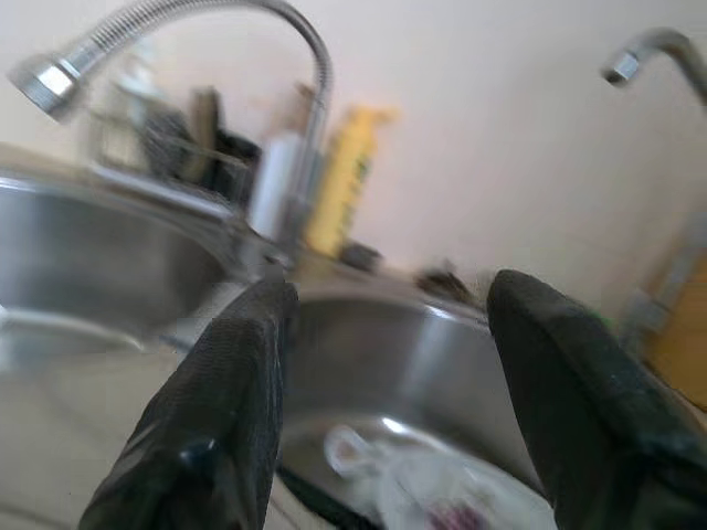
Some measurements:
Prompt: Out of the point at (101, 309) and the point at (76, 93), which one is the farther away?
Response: point at (101, 309)

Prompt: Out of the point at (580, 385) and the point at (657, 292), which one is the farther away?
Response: point at (657, 292)

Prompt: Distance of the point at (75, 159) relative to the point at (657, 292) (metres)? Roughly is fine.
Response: 0.75

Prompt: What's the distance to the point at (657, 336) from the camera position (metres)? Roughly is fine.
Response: 0.52

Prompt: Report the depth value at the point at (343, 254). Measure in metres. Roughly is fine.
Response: 0.56

